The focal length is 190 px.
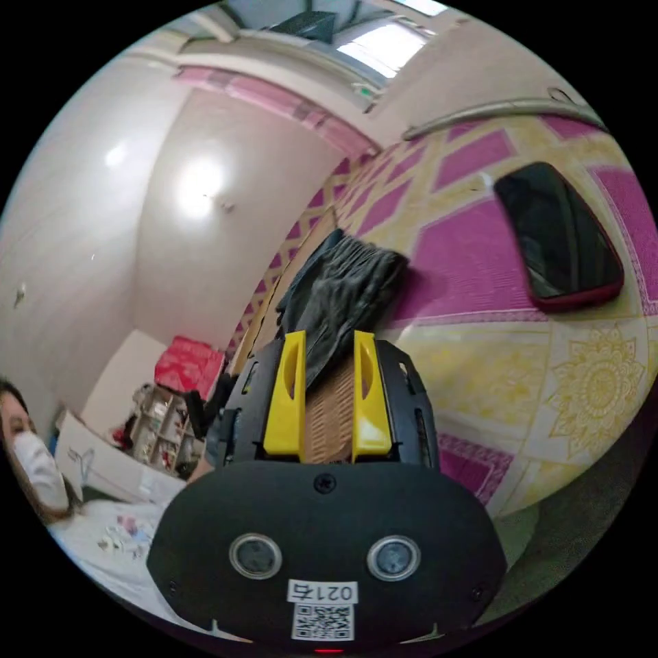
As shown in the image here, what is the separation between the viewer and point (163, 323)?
9.114ft

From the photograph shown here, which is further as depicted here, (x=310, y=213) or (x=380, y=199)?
(x=310, y=213)

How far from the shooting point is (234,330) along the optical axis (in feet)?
9.737

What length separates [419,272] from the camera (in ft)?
0.828

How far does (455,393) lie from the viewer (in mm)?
145

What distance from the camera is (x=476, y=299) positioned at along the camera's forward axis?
0.527 feet

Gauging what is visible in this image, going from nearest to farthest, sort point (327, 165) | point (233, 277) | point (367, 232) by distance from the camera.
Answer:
point (367, 232) → point (327, 165) → point (233, 277)

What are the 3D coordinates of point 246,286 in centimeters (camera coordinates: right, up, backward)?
(-115.5, 65.7, -245.9)

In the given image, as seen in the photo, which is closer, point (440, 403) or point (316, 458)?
point (440, 403)

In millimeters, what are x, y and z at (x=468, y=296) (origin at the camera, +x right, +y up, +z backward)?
(144, 39, -170)

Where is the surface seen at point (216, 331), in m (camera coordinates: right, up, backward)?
(-1.960, 0.049, -2.979)

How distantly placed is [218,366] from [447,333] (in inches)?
142.71

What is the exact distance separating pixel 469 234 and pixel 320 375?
29.7cm

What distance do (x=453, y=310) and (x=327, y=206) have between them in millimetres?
2139

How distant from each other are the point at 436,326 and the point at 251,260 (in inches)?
98.04

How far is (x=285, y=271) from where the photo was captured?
6.707 feet

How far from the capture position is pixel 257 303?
264.0cm

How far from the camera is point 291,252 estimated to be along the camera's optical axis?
2171 mm

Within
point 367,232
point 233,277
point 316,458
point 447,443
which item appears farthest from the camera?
point 233,277

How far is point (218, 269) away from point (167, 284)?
1.028m

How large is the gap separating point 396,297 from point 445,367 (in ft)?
0.454

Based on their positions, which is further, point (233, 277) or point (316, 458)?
point (233, 277)

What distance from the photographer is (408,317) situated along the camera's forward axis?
23.6cm
